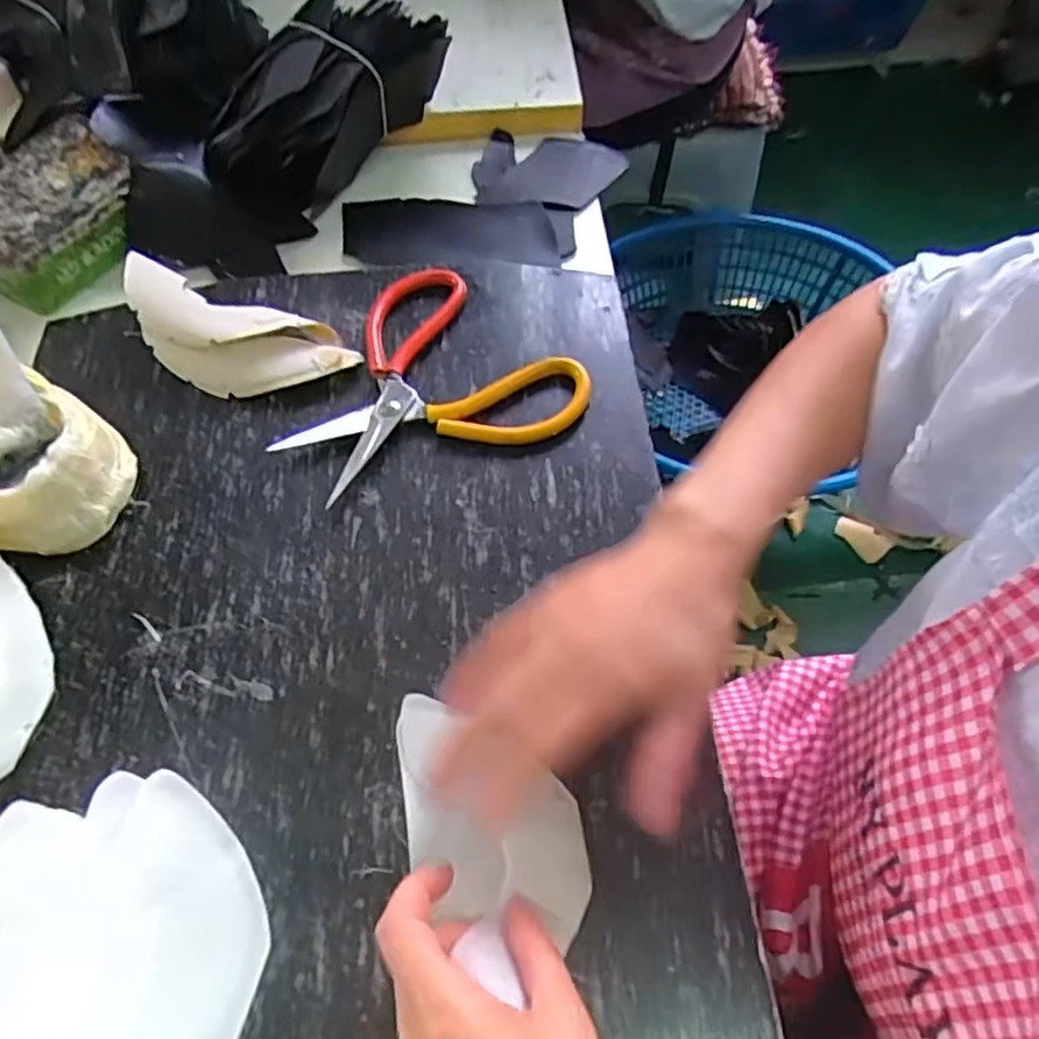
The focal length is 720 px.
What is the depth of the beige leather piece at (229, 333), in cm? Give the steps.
Endpoints: (123, 270), (363, 359)
Real size ≈ 16.5 cm
Size in pixels = √((363 - 123)² + (359 - 270)²) = 256 px
Distance = focal length × real size / size in pixels = 720 × 16.5 / 256 = 46.4 cm
